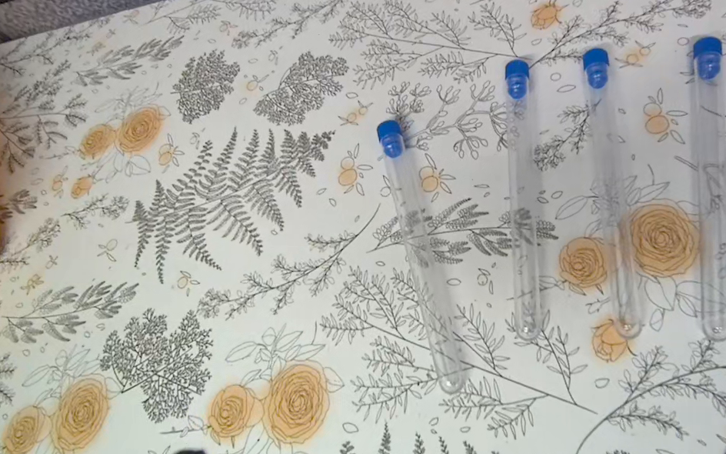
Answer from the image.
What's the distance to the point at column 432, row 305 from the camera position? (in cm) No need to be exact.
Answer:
~29 cm
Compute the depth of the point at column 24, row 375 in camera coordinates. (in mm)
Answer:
~392 mm
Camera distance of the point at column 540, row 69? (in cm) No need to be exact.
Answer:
~31 cm
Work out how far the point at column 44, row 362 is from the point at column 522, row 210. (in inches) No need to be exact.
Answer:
~13 in
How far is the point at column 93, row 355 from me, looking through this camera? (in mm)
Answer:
~376 mm
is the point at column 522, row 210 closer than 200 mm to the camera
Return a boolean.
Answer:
false
